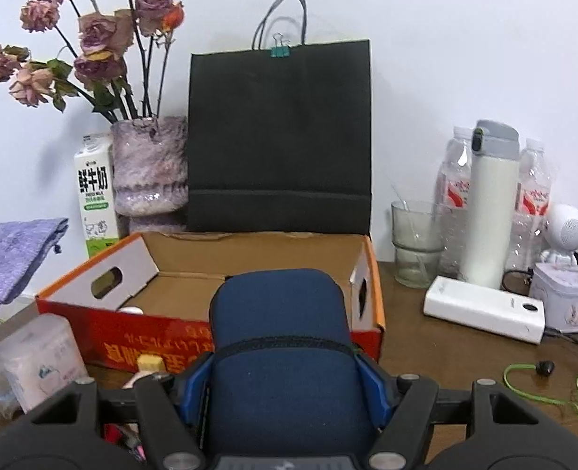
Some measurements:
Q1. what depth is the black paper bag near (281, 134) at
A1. 0.450 metres

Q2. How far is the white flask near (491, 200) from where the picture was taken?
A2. 0.378 metres

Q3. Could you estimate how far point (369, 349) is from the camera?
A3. 0.237 metres

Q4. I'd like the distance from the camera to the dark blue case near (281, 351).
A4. 0.105 metres

